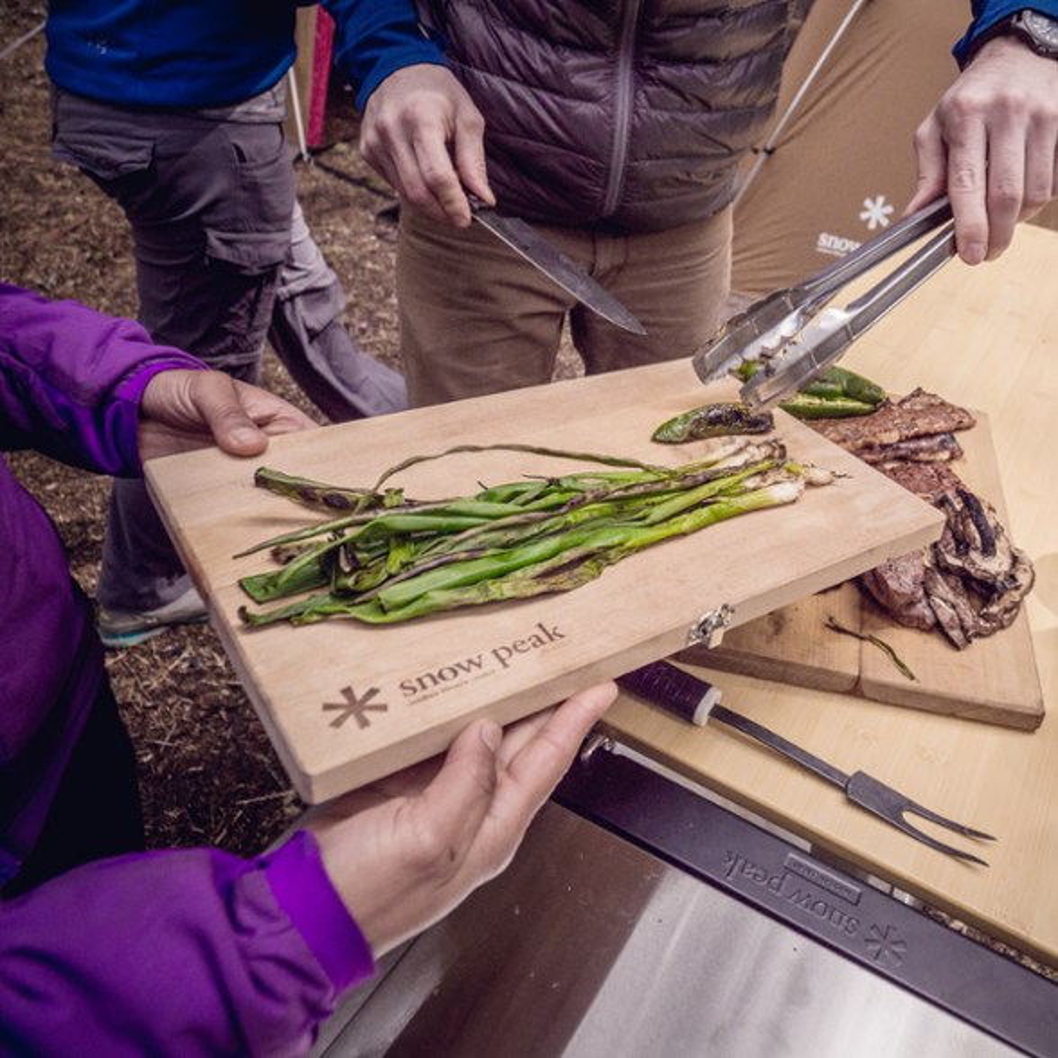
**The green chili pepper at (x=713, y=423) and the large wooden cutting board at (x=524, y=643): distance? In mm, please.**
243 millimetres

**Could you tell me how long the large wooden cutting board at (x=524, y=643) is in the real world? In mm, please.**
400 millimetres

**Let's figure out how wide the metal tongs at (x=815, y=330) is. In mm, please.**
48 millimetres

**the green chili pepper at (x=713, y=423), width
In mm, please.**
20 millimetres

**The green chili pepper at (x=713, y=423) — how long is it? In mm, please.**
78 millimetres

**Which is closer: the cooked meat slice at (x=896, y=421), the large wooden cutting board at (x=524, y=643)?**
the large wooden cutting board

